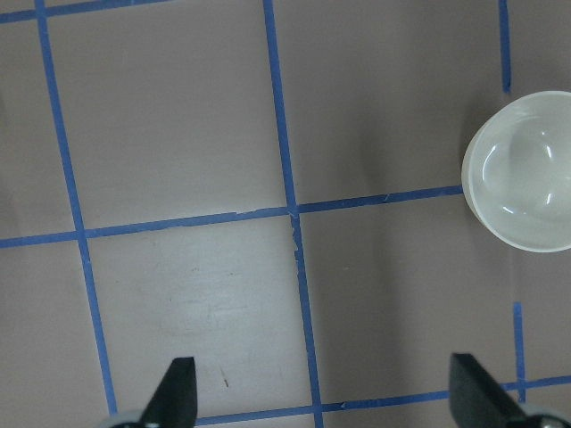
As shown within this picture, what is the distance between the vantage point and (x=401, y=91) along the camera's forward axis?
0.445 meters

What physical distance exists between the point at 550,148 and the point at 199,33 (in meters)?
0.400

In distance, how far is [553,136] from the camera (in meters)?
0.446

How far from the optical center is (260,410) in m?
0.490

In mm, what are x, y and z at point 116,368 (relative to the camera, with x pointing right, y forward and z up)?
(-203, 484, -183)

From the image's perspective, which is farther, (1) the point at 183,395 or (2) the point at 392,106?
(2) the point at 392,106

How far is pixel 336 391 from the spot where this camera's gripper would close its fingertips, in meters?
0.363

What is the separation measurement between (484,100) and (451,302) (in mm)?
228

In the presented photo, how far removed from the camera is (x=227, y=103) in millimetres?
447

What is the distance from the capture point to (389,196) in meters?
0.459

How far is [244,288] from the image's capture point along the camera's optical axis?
1.548ft

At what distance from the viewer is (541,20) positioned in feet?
1.430

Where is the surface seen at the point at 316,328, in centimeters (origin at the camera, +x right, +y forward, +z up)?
(3.1, 47.7, -13.4)

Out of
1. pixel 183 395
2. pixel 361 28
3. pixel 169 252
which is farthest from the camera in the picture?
pixel 169 252

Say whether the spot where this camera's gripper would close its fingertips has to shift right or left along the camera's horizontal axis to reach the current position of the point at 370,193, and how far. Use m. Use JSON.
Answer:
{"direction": "right", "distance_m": 0.078}

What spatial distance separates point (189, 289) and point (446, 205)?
30.5 cm

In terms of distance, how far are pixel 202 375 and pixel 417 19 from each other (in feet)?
1.526

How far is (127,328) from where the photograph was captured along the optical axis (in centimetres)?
47.8

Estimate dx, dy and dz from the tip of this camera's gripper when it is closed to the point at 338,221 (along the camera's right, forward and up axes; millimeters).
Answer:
(43, 302, 49)

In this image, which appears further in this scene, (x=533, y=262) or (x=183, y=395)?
(x=533, y=262)

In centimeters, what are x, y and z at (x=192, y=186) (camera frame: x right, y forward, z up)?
(-10.8, 45.8, 2.9)

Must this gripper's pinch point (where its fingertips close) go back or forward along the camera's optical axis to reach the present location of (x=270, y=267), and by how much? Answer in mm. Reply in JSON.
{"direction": "forward", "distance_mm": 308}

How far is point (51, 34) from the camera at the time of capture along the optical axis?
0.439 meters

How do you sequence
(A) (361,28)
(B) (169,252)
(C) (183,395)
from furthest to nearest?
(B) (169,252), (A) (361,28), (C) (183,395)

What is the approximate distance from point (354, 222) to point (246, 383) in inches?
8.99

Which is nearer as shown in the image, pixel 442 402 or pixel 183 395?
pixel 183 395

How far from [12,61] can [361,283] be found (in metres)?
0.454
